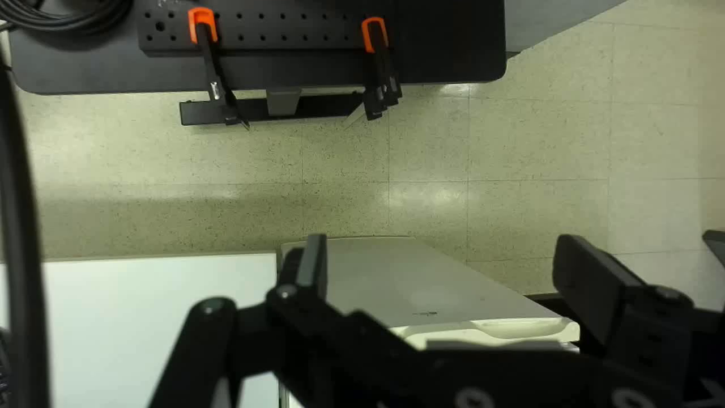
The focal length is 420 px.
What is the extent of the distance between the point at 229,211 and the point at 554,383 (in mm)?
1508

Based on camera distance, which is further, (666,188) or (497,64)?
(666,188)

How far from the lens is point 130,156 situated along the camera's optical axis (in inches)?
56.17

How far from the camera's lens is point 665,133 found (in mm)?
1813

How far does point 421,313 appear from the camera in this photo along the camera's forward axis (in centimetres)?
67.8

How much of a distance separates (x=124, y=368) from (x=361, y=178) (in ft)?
3.40

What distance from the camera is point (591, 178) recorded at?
1.76 m

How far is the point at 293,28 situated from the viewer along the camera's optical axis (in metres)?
0.53

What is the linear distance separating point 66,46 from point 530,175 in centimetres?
160.0

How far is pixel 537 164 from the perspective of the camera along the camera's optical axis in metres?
1.71

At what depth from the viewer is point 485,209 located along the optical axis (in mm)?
1684

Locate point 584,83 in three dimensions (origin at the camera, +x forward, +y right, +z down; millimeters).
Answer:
(1723, 916, -507)

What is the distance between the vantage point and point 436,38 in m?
0.57

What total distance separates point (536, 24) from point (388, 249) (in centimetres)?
70.6

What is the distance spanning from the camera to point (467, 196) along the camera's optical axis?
1666 millimetres

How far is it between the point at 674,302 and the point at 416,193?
1520 mm

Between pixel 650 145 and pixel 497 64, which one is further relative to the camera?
pixel 650 145

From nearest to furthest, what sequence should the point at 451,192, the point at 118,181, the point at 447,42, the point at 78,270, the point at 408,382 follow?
the point at 408,382 → the point at 447,42 → the point at 78,270 → the point at 118,181 → the point at 451,192

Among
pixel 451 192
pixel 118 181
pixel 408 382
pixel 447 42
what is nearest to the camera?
pixel 408 382

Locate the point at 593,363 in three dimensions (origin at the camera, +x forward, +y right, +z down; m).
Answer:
(0.091, 0.050, 0.035)

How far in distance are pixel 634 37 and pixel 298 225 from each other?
1.60 m

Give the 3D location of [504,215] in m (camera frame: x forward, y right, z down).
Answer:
(1.701, 0.576, 0.038)

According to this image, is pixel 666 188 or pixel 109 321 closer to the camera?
pixel 109 321
